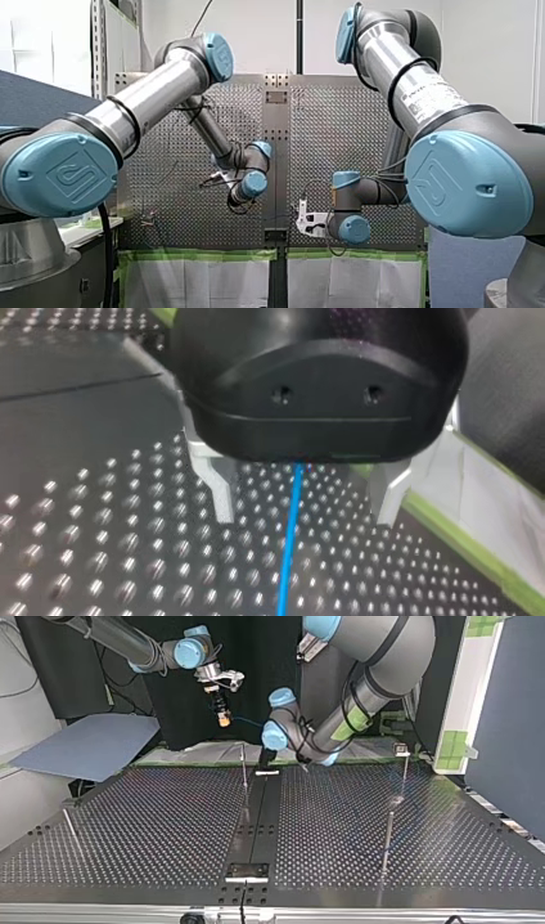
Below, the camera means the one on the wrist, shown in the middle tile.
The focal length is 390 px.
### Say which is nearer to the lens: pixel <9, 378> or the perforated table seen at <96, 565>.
The perforated table seen at <96, 565> is the nearer one.

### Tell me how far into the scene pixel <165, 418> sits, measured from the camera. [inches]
Maybe 11.3 inches.

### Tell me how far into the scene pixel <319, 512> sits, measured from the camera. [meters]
0.297 meters.

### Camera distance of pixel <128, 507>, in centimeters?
Pixel <128, 507> sits about 21.5 centimeters away.

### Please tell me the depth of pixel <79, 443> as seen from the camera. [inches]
9.1 inches or so.

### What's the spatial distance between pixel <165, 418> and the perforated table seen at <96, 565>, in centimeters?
My estimate is 13.2 centimeters.

